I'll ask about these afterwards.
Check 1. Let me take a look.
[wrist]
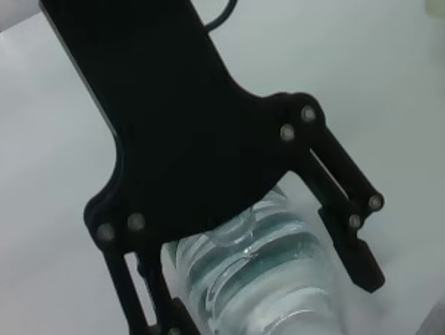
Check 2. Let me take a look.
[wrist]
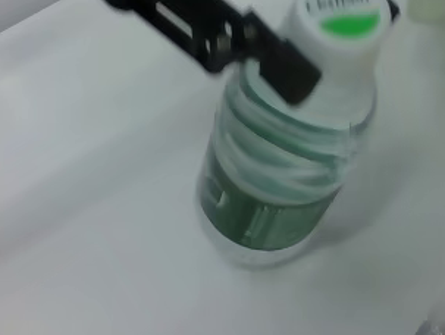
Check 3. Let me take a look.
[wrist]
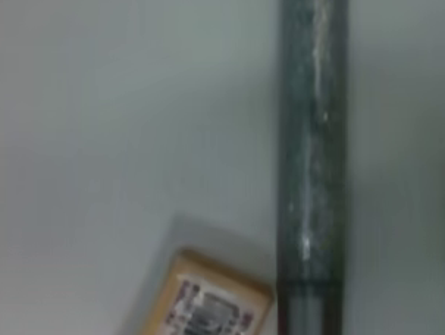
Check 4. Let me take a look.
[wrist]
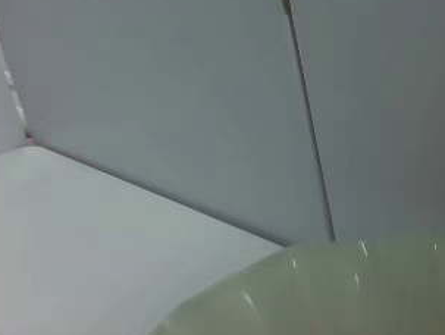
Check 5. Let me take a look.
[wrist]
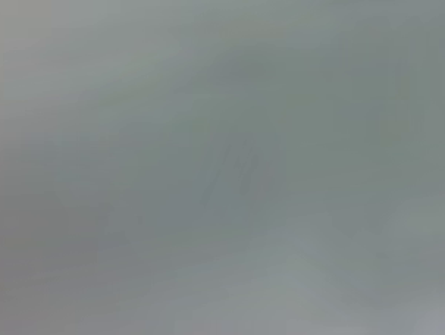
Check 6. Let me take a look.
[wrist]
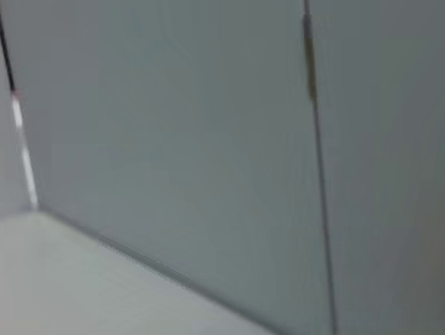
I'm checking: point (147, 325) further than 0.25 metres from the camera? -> yes
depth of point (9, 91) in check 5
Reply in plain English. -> 0.322 metres.
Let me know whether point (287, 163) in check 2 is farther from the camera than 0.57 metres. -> no
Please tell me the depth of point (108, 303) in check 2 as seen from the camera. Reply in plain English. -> Approximately 0.454 metres.
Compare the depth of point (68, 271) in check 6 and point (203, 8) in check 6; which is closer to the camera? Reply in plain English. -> Point (203, 8) in check 6 is in front.
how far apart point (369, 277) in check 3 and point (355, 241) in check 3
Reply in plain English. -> The distance is about 0.008 metres.
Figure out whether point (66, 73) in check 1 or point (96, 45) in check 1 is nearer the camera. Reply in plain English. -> It's point (96, 45) in check 1.
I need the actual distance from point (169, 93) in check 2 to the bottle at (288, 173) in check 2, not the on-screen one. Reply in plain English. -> approx 0.291 metres
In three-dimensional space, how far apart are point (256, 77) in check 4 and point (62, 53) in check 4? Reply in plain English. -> roughly 0.245 metres
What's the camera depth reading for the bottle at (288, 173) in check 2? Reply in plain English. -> 0.338 metres or so.
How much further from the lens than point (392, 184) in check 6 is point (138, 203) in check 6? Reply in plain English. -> 0.231 metres more distance.
